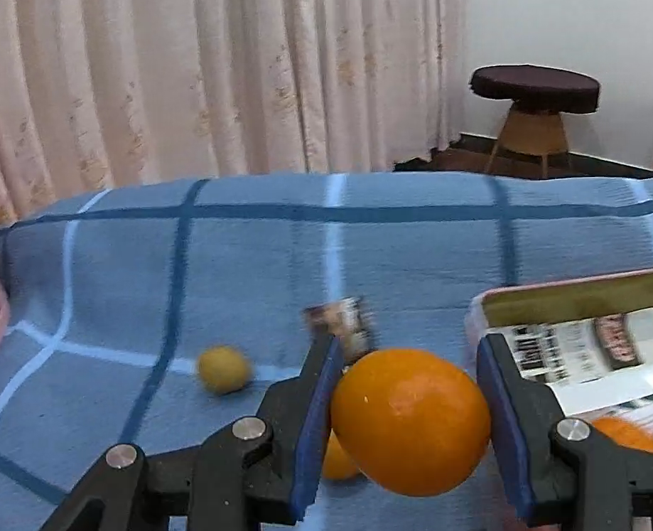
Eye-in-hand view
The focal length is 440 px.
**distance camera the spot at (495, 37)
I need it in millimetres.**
It's 2058 millimetres away.

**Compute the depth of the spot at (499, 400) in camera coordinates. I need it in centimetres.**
Depth: 8.5 centimetres.

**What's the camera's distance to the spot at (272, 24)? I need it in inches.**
Approximately 44.4 inches.

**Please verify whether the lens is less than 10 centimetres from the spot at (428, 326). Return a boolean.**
false

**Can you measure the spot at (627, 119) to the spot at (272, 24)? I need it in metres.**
Best guess: 1.928 metres.

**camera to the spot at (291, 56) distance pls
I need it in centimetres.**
It's 130.4 centimetres away.

